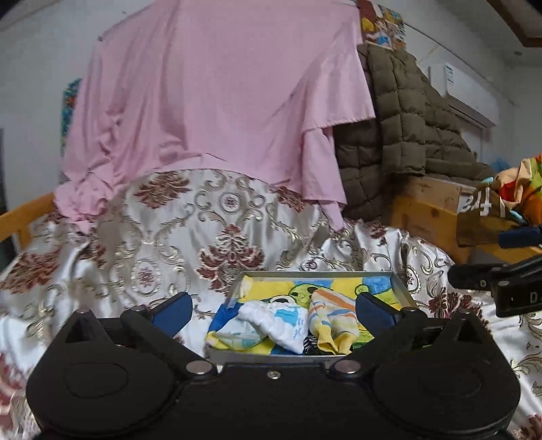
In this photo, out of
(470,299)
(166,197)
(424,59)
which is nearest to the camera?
(470,299)

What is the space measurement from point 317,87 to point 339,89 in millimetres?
81

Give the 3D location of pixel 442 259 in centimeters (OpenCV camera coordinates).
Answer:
(38.6, 5.9, 48.5)

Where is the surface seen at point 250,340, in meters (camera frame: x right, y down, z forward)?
(-0.035, 0.156, 0.347)

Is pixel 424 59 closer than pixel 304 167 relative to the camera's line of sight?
No

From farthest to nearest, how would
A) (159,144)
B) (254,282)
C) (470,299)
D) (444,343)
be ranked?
(159,144) → (254,282) → (470,299) → (444,343)

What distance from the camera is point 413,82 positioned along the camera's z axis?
2.017 ft

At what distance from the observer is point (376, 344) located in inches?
2.77

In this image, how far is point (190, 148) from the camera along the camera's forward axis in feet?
2.925

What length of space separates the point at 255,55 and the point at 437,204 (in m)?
0.912

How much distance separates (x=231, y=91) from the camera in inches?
35.93

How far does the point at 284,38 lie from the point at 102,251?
1096 millimetres

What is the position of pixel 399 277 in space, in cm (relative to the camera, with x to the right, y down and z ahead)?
(28.7, 10.1, 52.7)

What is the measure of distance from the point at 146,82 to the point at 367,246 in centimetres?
102.0

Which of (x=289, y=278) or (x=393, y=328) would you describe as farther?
(x=289, y=278)

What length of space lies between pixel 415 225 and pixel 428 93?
548 mm

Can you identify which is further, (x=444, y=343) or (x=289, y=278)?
(x=289, y=278)

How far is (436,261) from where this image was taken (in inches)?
19.37

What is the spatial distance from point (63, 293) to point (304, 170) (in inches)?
28.41

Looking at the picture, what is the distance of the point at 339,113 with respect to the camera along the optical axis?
733mm

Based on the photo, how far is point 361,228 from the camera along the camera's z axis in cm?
70.3

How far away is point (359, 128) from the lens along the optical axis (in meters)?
0.745

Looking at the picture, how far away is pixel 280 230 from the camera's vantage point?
0.630 metres
